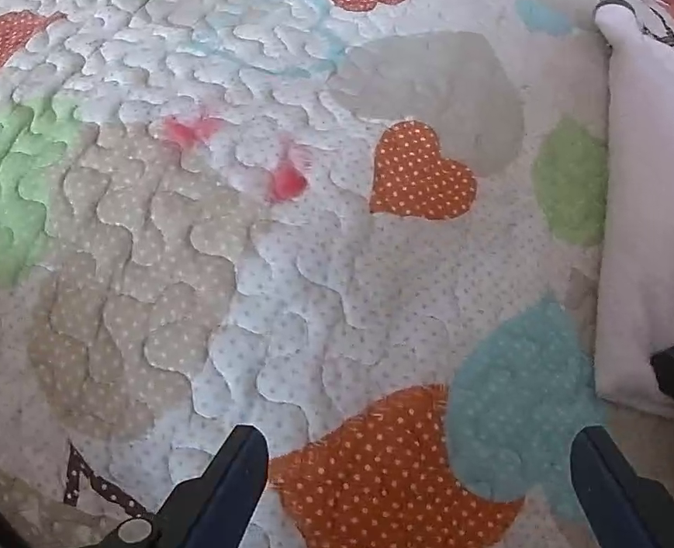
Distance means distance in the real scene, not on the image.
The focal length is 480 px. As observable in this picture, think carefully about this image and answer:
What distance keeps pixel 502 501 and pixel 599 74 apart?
0.293 meters

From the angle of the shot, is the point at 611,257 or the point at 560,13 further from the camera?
the point at 560,13

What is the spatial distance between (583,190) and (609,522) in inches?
7.80

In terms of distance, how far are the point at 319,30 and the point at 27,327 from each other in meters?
0.218

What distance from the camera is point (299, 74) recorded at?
235mm

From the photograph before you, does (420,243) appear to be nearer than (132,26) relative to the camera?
Yes

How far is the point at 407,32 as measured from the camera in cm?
26.9

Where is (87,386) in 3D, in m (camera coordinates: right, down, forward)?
(-0.092, 0.038, 0.153)

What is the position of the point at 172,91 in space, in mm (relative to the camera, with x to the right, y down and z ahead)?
(-83, -89, 213)

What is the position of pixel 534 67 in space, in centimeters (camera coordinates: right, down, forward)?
(12.4, -14.0, 27.4)

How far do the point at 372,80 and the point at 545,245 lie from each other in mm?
126

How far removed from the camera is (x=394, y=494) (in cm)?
15.3

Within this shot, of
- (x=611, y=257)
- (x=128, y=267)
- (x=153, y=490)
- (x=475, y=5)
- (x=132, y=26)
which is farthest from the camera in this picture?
(x=475, y=5)

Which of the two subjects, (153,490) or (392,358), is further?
(392,358)

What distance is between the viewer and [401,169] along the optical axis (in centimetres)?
21.5

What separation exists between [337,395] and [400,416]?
2.4 centimetres

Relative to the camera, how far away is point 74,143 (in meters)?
0.187

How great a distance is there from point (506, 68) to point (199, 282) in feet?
0.739

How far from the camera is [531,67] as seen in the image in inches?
10.76

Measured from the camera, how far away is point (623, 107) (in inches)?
9.52

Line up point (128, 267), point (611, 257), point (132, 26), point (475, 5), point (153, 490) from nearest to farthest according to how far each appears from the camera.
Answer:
point (153, 490), point (128, 267), point (611, 257), point (132, 26), point (475, 5)

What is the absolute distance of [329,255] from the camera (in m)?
0.187

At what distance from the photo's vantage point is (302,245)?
7.34 inches
